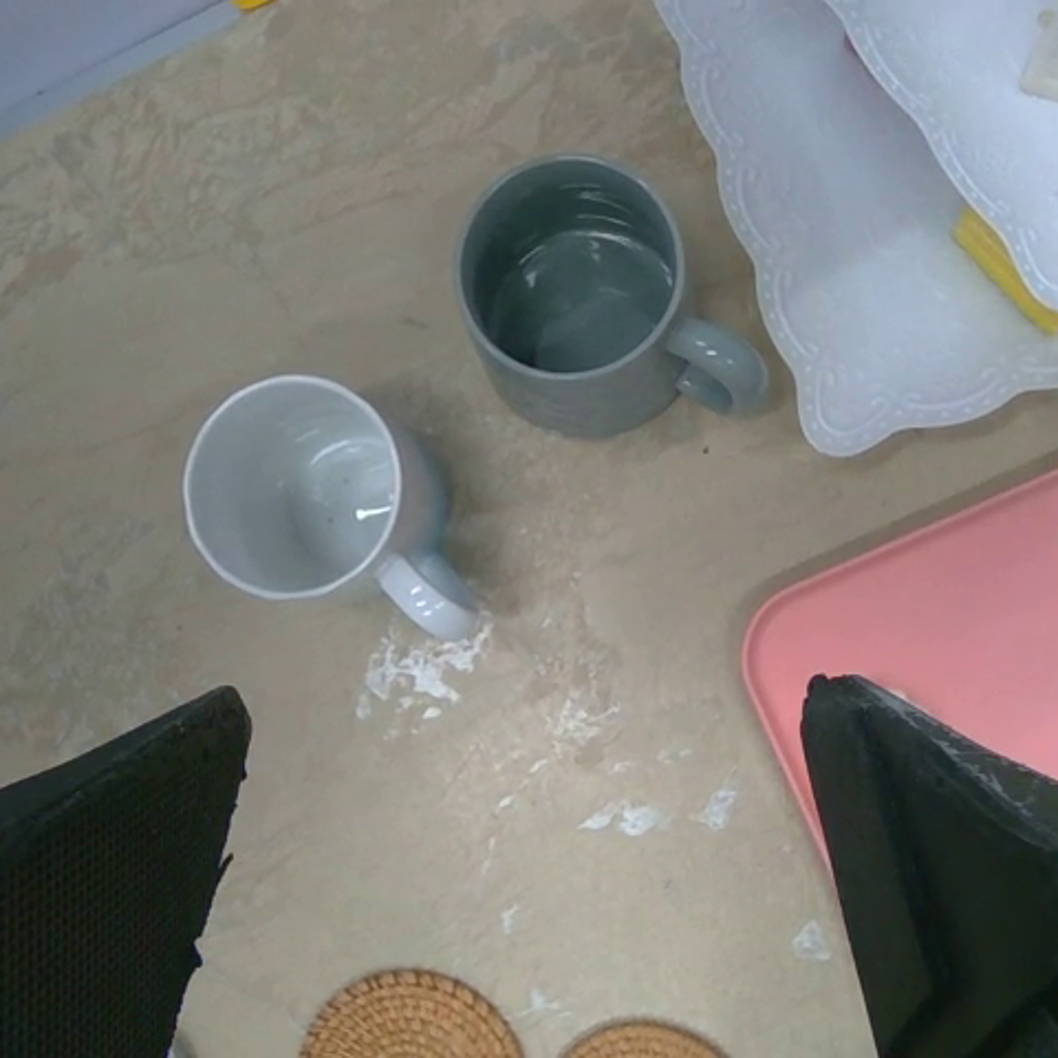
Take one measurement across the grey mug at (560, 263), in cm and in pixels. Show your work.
True size ≈ 11.7 cm
Edge pixels: (505, 174), (655, 416)
Size in pixels = √((655 − 505)² + (416 − 174)²) = 285 px
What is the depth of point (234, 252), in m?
0.467
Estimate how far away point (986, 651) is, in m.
0.412
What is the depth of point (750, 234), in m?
0.421
